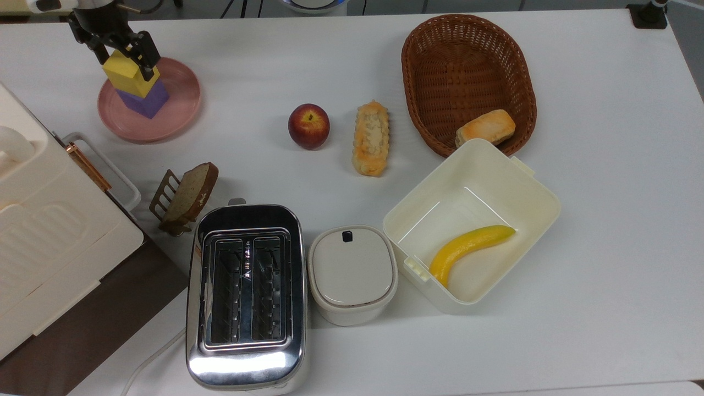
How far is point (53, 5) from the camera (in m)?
0.70
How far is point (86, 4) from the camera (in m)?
0.71
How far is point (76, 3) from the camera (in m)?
0.70
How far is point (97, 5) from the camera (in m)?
0.72
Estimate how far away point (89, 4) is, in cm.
71.0
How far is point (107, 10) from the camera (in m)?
0.74
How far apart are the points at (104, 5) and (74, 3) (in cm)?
4.5
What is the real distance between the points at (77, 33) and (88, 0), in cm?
14.7
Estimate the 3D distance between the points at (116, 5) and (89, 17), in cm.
4.5
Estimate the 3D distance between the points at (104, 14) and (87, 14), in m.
0.02
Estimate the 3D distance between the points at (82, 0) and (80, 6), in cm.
1.3
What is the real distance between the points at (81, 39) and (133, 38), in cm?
11.8
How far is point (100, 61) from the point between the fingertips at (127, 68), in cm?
4.7
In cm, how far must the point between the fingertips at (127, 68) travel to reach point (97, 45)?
5.8
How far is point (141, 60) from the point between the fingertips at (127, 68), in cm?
7.4
